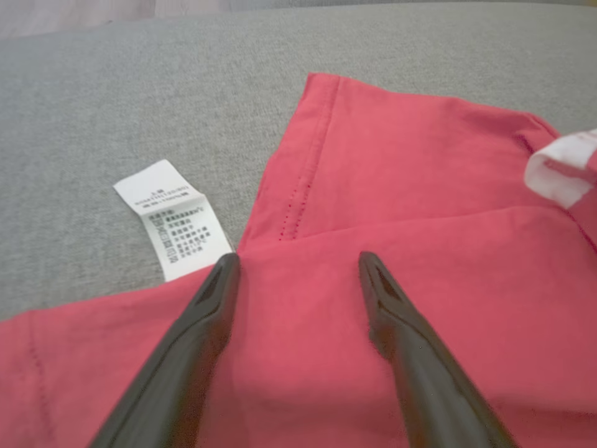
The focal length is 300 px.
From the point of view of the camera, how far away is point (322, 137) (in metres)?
0.147

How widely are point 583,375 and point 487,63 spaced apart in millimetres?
190

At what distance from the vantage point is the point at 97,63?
186 mm

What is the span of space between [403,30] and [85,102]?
0.700 feet

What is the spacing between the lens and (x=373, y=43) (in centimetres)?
20.8

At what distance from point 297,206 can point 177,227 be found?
0.049 meters

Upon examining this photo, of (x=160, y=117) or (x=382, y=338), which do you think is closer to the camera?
(x=382, y=338)

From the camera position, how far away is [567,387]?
86 millimetres

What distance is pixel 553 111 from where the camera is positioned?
172 millimetres

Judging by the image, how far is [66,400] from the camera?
82 millimetres

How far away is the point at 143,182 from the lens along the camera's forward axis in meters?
0.132

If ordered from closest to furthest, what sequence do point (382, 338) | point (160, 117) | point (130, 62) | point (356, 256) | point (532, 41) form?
point (382, 338) → point (356, 256) → point (160, 117) → point (130, 62) → point (532, 41)

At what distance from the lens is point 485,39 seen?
0.720 ft

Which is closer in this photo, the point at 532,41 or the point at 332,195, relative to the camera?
the point at 332,195

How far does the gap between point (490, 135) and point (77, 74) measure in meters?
0.233

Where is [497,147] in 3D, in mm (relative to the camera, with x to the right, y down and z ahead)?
(97, -37, 147)

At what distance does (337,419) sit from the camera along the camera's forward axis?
0.274ft

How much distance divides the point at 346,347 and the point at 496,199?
0.093 m

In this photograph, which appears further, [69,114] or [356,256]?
[69,114]

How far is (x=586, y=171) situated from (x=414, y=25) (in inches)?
7.17

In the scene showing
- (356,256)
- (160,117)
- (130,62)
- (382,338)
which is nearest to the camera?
(382,338)

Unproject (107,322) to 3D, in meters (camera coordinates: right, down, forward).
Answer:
(-0.061, 0.032, 0.096)

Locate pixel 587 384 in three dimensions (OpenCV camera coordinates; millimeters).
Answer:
(89, 49, 87)
